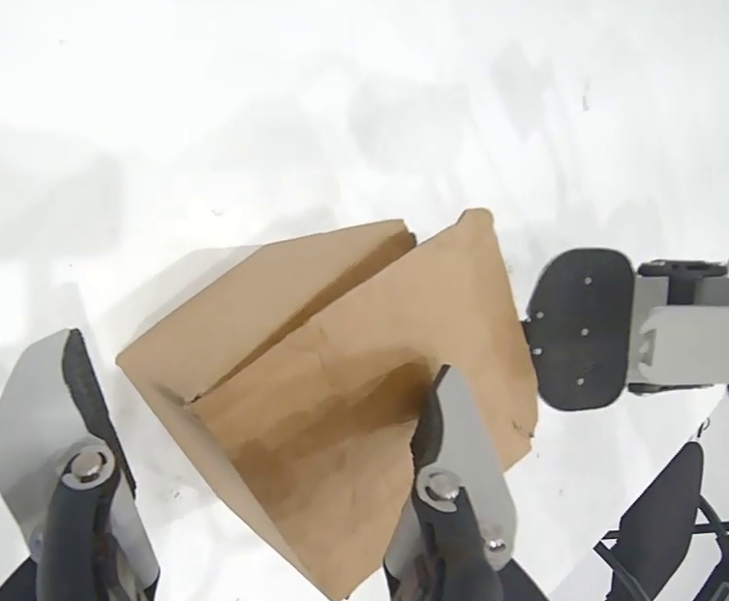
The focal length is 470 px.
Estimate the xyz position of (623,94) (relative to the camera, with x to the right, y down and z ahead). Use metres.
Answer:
(0.181, -0.144, 0.383)

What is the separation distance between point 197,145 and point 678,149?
42.9cm

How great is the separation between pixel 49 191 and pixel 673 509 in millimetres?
1676

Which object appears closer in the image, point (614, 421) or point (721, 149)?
point (614, 421)

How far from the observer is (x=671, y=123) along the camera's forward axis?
1.442 ft

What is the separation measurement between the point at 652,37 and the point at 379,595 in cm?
44.5

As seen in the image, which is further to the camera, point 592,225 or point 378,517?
point 592,225

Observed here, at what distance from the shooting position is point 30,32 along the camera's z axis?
138 millimetres

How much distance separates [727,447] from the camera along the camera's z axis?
10.240 ft

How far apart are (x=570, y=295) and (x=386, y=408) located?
0.096 meters

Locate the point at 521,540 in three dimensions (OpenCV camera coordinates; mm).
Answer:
(118, 178, 349)

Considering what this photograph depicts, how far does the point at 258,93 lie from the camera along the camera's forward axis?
7.62 inches

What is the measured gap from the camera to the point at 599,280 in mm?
184

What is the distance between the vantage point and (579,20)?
34.0 centimetres

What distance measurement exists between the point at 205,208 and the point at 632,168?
346mm

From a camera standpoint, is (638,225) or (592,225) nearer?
(592,225)

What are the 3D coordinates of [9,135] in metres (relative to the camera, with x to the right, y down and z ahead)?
(-0.111, -0.054, 0.133)

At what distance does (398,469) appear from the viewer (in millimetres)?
128

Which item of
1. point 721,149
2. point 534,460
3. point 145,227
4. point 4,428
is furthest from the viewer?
point 721,149

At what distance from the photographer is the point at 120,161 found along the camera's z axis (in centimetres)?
15.7

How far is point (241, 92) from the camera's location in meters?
0.188

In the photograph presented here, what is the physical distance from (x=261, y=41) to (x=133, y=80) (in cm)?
5.8

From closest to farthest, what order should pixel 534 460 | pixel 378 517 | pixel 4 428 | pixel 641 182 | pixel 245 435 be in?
pixel 4 428 → pixel 245 435 → pixel 378 517 → pixel 534 460 → pixel 641 182
